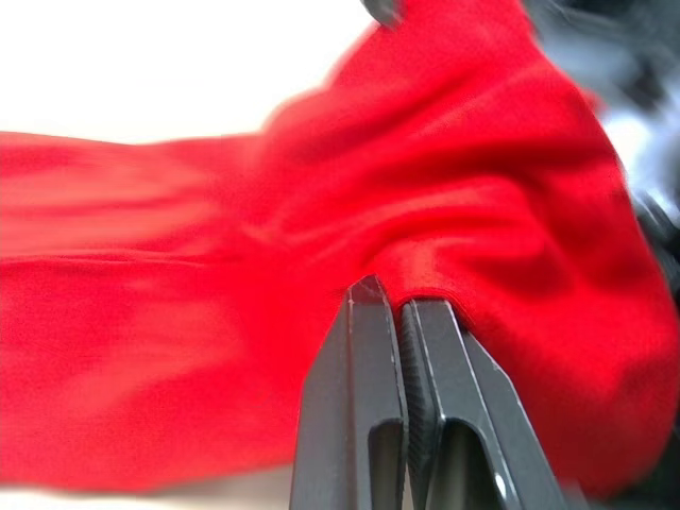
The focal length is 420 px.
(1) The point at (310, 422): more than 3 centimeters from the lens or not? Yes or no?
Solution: yes
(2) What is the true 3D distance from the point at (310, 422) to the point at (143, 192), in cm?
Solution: 17.2
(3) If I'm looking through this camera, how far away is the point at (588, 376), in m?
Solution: 0.089
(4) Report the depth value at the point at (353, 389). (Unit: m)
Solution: 0.061
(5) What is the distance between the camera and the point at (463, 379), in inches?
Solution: 2.5
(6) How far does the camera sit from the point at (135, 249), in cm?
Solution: 17.5
